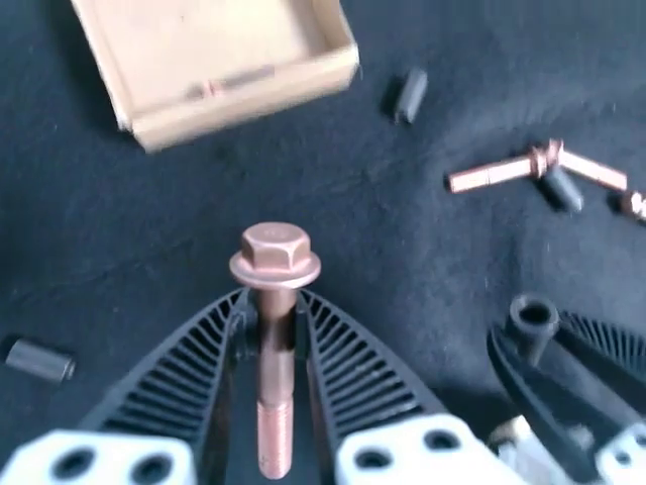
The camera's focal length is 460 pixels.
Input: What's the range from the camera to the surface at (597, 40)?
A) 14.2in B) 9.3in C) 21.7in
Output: A)
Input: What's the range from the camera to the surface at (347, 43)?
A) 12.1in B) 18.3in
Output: A)
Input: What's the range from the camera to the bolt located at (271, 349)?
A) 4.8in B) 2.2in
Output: A)
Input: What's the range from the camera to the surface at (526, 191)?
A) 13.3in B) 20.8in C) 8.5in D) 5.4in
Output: A)
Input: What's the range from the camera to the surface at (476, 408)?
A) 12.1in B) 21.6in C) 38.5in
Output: A)
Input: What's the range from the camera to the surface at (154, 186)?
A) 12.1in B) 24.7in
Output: A)
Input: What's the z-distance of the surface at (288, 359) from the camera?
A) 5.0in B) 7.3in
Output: A)
